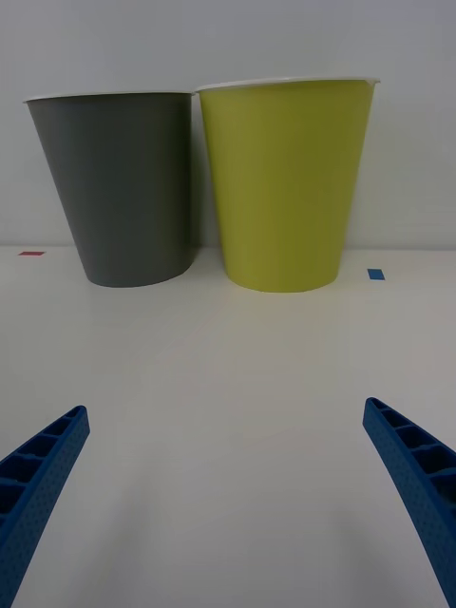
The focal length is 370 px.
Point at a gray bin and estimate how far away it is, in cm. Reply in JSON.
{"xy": [119, 180], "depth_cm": 42.6}
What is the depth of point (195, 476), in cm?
23.4
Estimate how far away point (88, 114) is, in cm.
38.3
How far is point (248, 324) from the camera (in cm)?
40.0
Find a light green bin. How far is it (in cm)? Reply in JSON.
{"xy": [282, 180], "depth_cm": 39.7}
